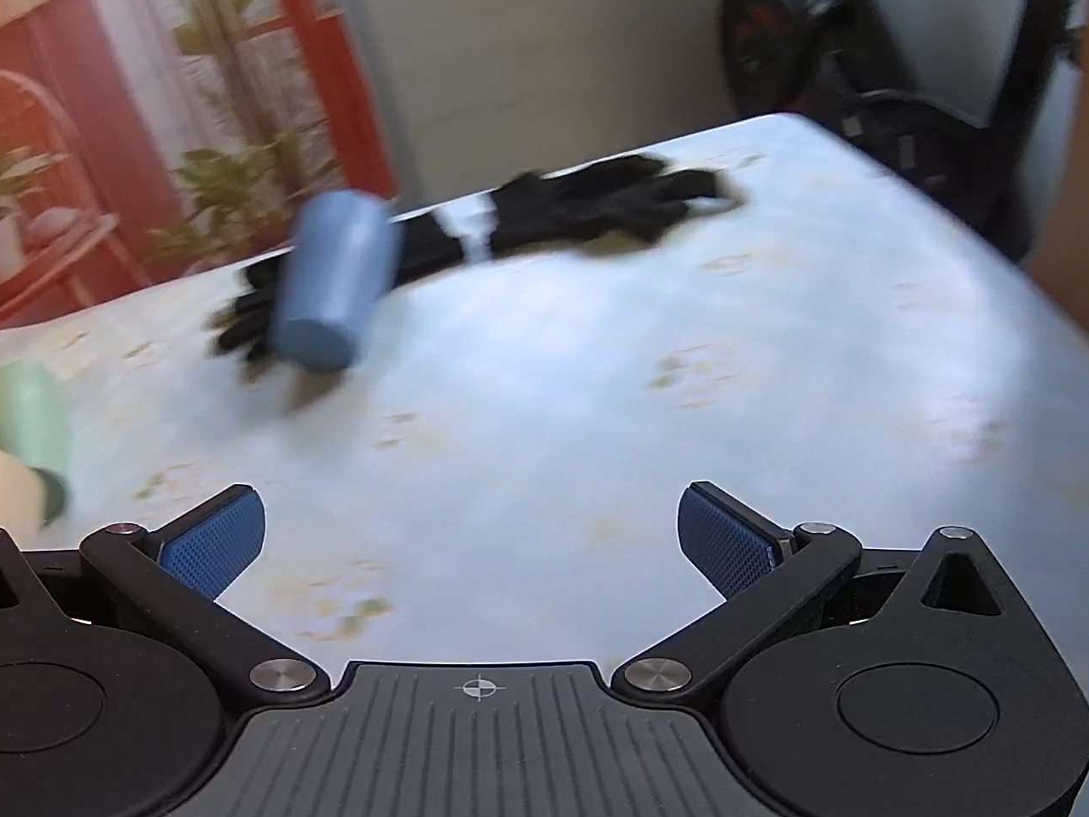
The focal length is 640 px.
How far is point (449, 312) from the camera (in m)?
0.398
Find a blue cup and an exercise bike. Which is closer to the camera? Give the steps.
Blue cup: pixel (346, 241), depth ≈ 38.0 cm
Exercise bike: pixel (806, 44), depth ≈ 88.1 cm
Comparison: 38.0 < 88.1
Closer: blue cup
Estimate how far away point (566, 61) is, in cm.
130.7
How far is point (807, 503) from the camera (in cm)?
23.6
